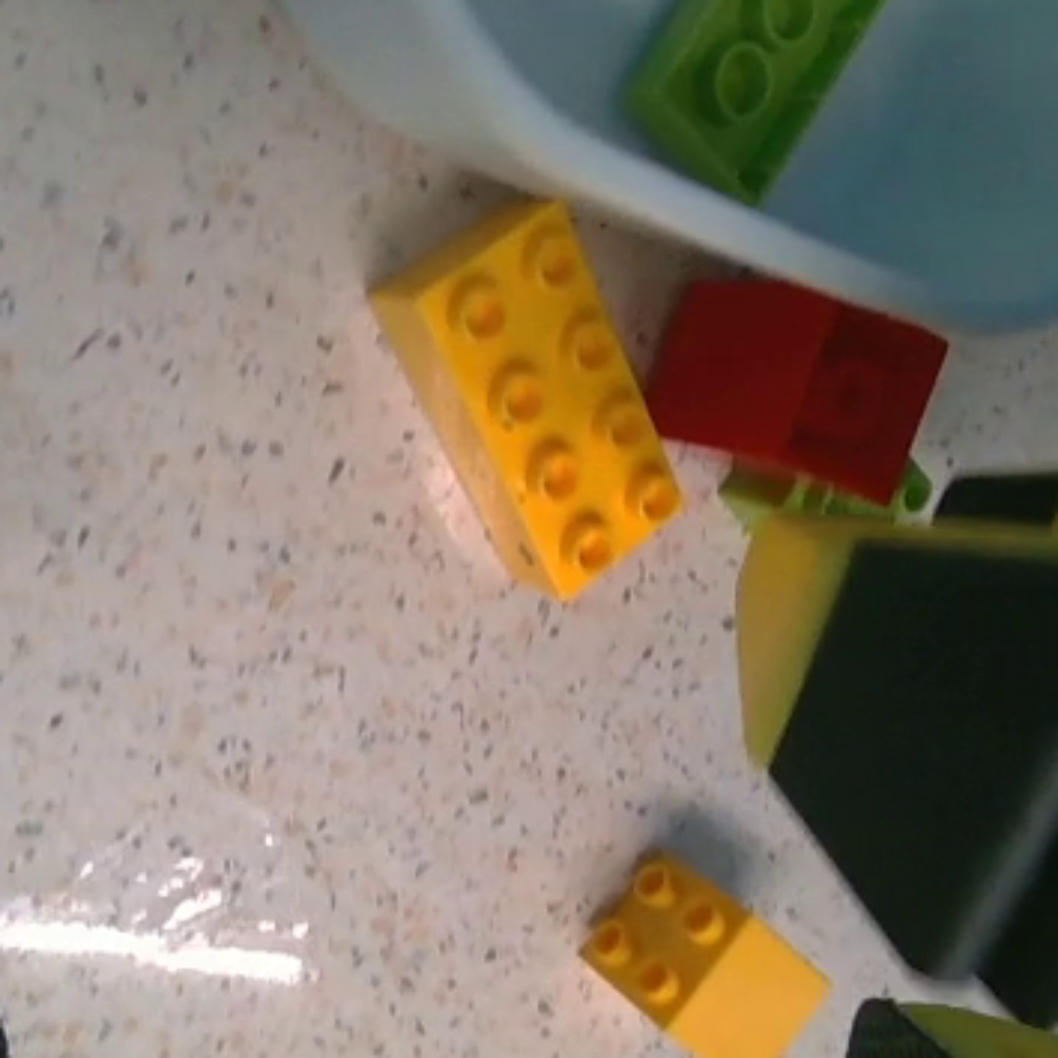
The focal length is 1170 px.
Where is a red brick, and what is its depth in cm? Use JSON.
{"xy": [799, 390], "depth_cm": 19.9}
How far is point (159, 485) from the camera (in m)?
0.193
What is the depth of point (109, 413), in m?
0.186
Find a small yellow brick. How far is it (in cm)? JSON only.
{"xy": [703, 963], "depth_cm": 24.5}
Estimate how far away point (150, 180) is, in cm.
17.9
